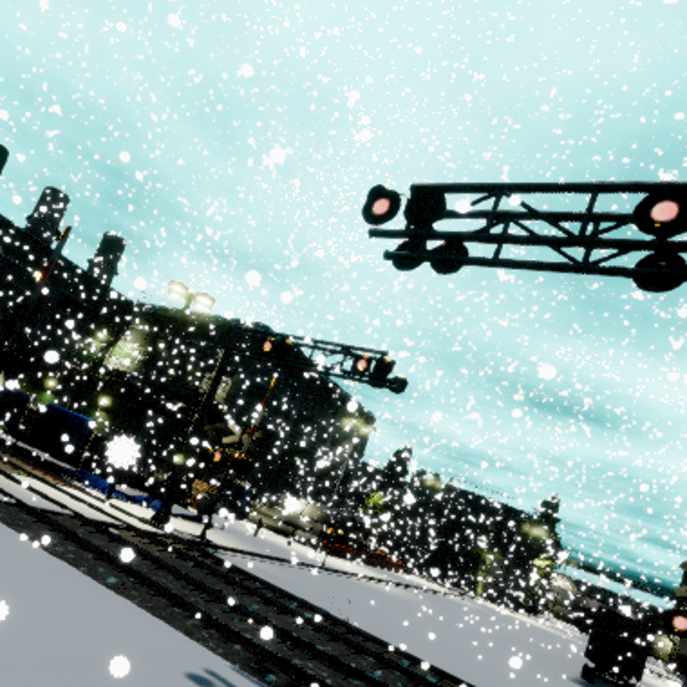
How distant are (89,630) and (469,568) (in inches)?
2831

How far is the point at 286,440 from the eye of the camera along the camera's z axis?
51.2 metres

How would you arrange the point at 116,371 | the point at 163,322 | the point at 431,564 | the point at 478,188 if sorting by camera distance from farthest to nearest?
the point at 431,564
the point at 163,322
the point at 116,371
the point at 478,188

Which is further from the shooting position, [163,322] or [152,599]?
[163,322]

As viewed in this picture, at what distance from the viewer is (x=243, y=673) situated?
925 centimetres

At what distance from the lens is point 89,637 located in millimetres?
7961

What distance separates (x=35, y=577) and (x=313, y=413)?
4515cm

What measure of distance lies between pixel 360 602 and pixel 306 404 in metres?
29.6

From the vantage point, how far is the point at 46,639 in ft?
23.7

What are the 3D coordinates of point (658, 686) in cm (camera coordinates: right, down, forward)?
(2124, 2368, 4078)

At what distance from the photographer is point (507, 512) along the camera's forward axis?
75.7m

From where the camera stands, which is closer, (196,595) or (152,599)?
(152,599)

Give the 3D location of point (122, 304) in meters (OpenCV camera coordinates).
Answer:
(-20.97, -3.51, 52.48)

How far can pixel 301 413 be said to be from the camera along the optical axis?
5254 centimetres

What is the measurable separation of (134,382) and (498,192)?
44.2 m

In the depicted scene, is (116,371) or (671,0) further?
(116,371)

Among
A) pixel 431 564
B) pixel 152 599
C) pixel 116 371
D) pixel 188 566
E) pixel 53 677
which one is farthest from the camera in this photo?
pixel 431 564

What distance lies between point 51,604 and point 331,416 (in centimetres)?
4945

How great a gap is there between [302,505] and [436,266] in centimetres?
4423

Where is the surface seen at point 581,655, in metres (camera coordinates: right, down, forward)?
(17.85, 24.08, 44.96)

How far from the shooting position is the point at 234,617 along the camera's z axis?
12.5m

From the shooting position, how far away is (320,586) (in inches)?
975

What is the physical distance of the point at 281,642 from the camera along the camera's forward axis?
1199 cm
